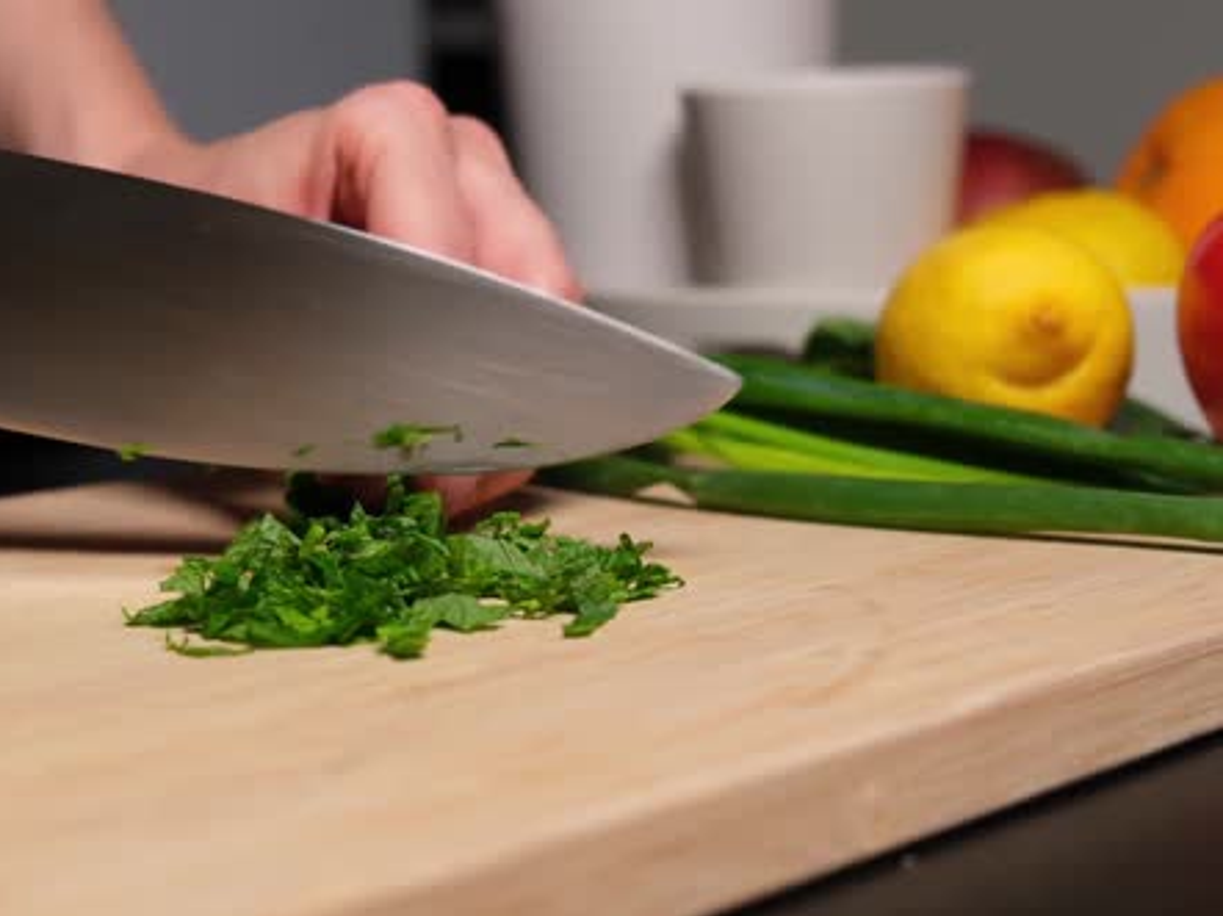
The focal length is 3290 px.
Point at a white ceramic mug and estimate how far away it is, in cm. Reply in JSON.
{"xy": [820, 172], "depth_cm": 96.3}
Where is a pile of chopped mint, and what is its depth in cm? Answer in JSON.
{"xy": [391, 576], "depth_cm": 68.6}
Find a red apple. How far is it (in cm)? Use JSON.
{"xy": [1011, 170], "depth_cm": 108.0}
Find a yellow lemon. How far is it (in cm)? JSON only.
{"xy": [1011, 325], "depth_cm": 82.9}
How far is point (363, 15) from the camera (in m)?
1.199
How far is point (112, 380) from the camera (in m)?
0.729
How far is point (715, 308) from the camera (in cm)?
93.0
